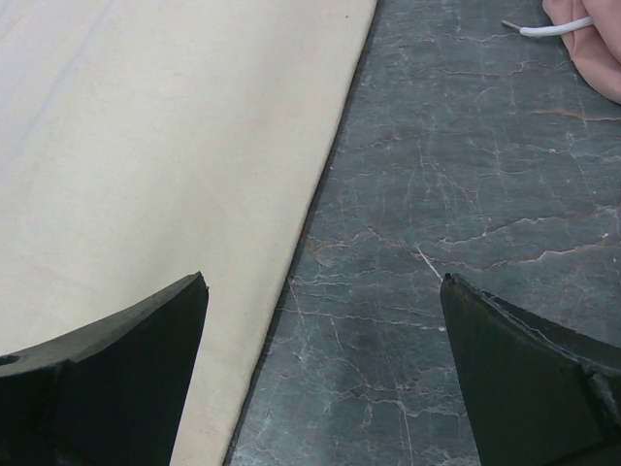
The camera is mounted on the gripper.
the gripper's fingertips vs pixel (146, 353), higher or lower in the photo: higher
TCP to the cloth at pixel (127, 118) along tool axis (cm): 19.0
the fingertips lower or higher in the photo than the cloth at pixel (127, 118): lower
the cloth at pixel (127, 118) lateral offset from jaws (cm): left 15.1
